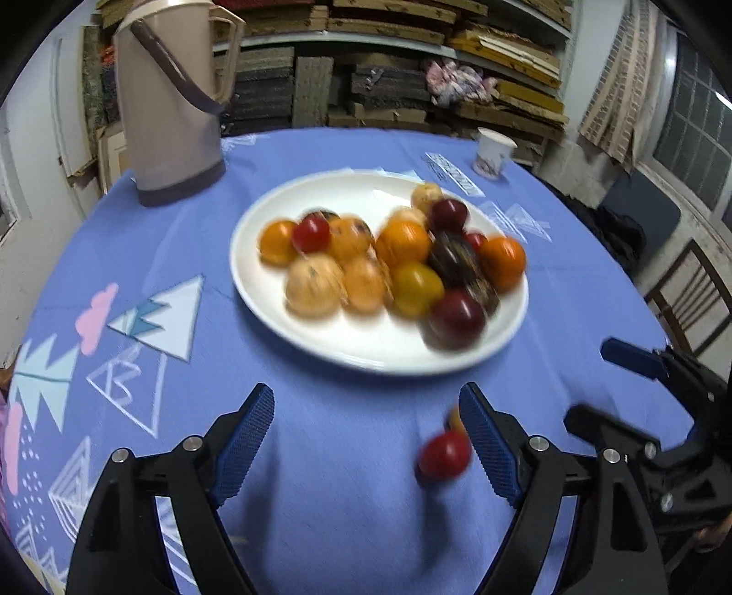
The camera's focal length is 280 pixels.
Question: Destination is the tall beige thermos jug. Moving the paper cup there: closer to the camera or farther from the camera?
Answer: Closer.

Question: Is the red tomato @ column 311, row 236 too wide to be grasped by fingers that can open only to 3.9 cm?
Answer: No.

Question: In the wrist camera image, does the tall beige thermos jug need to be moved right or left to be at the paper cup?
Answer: Right.

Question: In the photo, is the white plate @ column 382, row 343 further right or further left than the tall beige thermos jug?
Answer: Right.

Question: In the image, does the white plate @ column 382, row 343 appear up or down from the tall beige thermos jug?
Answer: Down.

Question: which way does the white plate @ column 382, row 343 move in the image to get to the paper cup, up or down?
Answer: Up.

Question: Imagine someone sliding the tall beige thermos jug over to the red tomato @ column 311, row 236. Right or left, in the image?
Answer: Right.

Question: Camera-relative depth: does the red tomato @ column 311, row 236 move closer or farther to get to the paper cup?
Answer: Farther.

